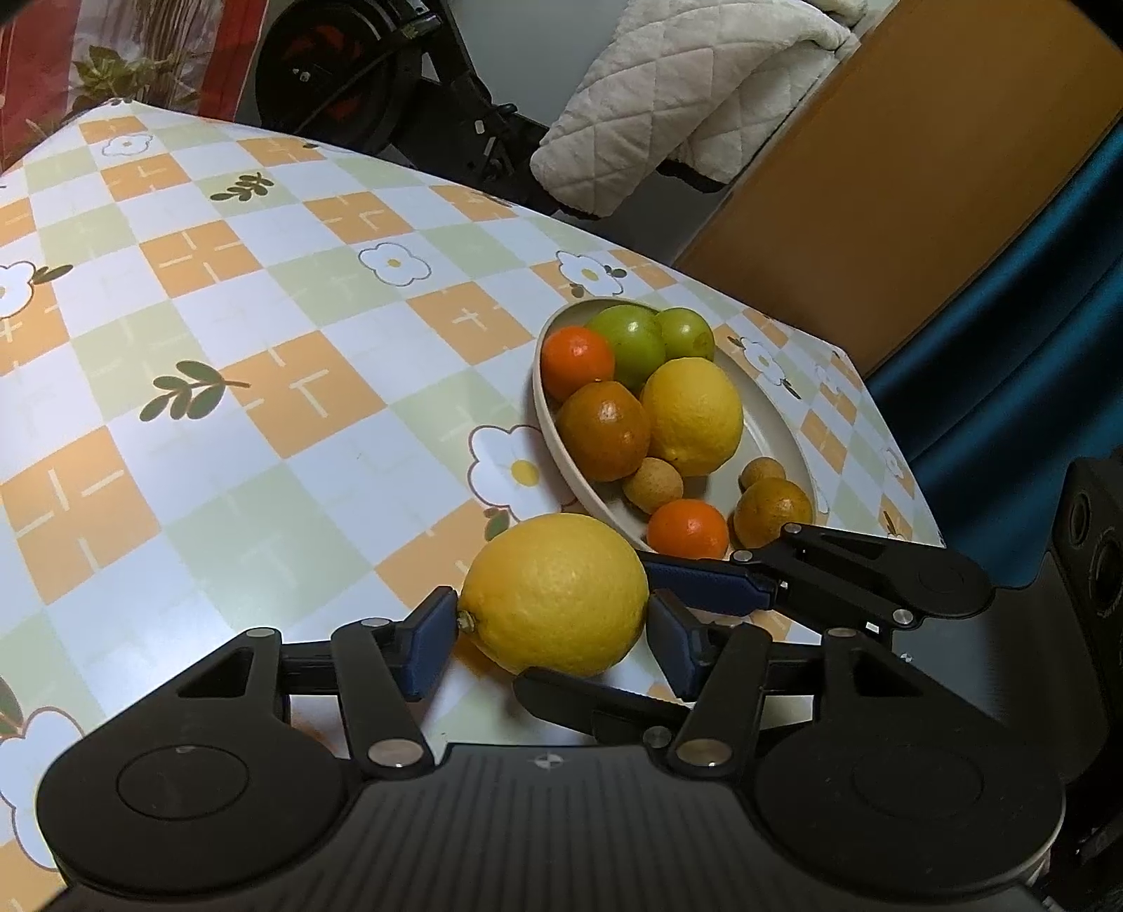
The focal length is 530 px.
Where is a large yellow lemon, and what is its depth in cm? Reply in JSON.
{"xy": [555, 597], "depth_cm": 14.0}
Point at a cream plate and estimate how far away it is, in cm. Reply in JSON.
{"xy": [773, 436], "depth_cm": 33.4}
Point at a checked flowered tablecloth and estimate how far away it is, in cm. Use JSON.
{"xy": [246, 421], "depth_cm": 18.4}
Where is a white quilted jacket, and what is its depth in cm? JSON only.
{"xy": [667, 106], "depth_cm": 58.8}
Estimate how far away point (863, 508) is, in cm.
39.0
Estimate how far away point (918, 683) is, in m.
0.07
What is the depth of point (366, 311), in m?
0.25
